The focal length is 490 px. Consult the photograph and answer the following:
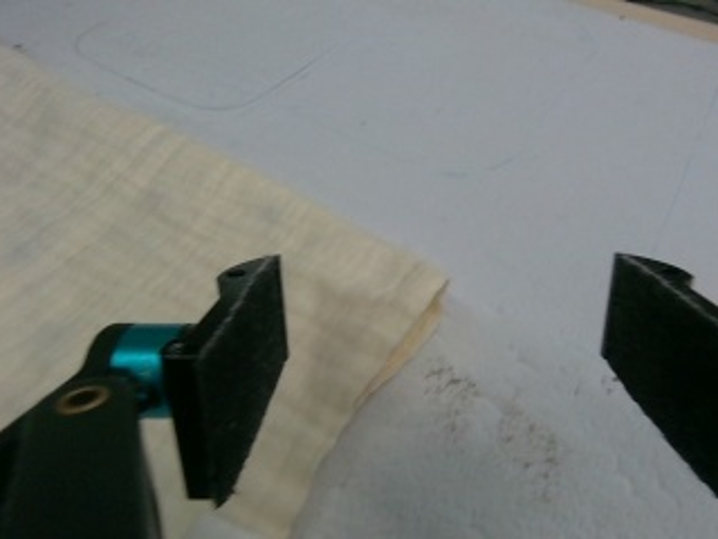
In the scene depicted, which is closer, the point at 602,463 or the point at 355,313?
the point at 602,463

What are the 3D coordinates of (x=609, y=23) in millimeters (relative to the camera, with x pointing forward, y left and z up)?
(303, -162, 160)

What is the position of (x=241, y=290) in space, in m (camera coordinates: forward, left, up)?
(0.087, 0.020, -0.004)

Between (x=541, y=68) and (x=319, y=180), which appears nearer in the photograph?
(x=319, y=180)

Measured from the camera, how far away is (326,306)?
17.8 centimetres

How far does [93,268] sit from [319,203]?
0.305 ft

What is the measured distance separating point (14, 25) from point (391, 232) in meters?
0.302

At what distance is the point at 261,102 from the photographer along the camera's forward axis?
26.3 cm

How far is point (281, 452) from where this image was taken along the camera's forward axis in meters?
0.149

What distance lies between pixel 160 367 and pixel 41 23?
1.169 feet

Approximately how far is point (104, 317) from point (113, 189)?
0.229 ft

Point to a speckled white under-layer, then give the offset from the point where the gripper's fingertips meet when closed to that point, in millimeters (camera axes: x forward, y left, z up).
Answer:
(481,439), offset (37, -21, -46)

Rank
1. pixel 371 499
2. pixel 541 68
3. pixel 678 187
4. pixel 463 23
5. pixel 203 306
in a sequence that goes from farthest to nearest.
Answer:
pixel 463 23, pixel 541 68, pixel 678 187, pixel 203 306, pixel 371 499

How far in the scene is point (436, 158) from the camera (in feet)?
0.751

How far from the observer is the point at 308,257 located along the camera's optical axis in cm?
19.3

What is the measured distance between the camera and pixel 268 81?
0.275m

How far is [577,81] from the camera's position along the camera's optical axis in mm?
263

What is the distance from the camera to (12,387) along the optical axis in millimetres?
169
